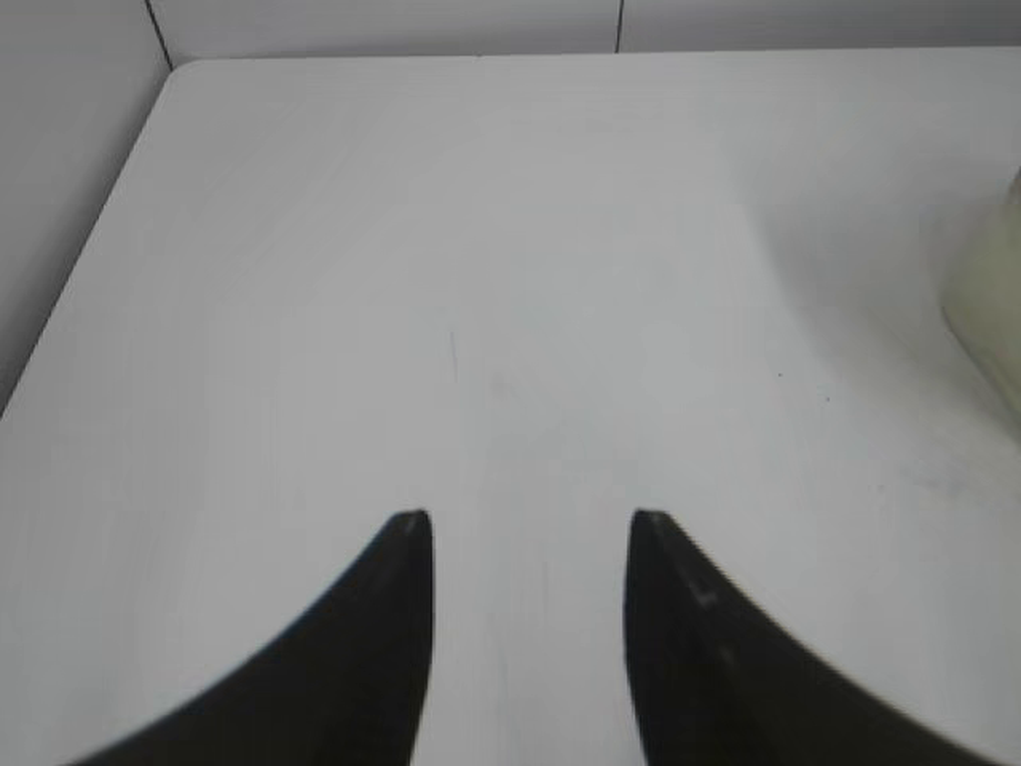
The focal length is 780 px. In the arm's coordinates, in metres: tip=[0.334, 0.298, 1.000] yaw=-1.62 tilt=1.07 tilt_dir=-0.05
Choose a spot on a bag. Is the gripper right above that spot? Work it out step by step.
Bag: at (989, 288)
Spot straight below the gripper: below the image
Gap right in the image ≈ 0.240 m
Gap up in the image ≈ 0.237 m
Image right, in the arm's axes = (cos(yaw), sin(yaw)) = (cos(-1.62), sin(-1.62)) = (-0.049, -0.999)
Image up, in the arm's axes = (-sin(yaw), cos(yaw)) = (0.999, -0.049)
Move = gap right × image right + gap up × image up = 0.240 × (-0.049, -0.999) + 0.237 × (0.999, -0.049) = (0.225, -0.251) m
New position = tip + move = (0.334, 0.298) + (0.225, -0.251) = (0.559, 0.047) m
Distance to move = √(0.225² + (-0.251)²) = 0.337 m
Lined up (within 0.02 m)? 0.337 ≥ 0.02, so no
